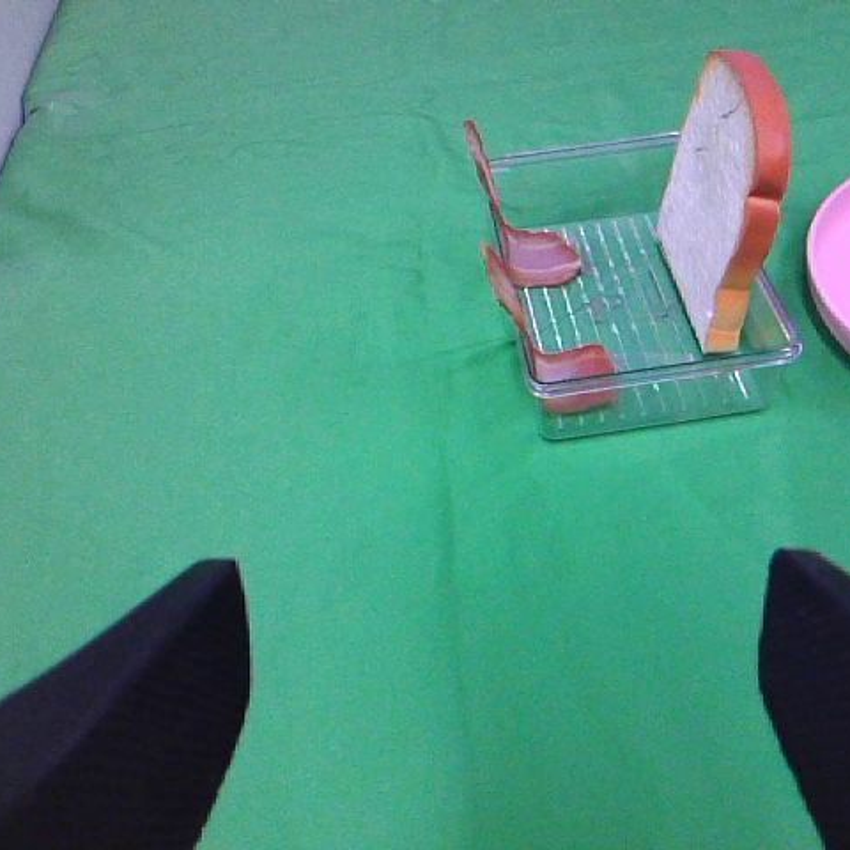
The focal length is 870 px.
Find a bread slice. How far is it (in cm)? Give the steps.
Position in the image: (719, 220)
Opposite edges: (690, 320), (762, 60)
Size in pixels = sqrt((762 - 690)^2 + (320 - 60)^2) = 270 px
True size ≈ 13.2 cm
Distance from the camera = focal length * true size / size in pixels = 870 * 13.2 / 270 = 42.5 cm
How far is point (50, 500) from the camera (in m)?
0.434
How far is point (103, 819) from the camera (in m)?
0.080
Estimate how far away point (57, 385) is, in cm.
48.5
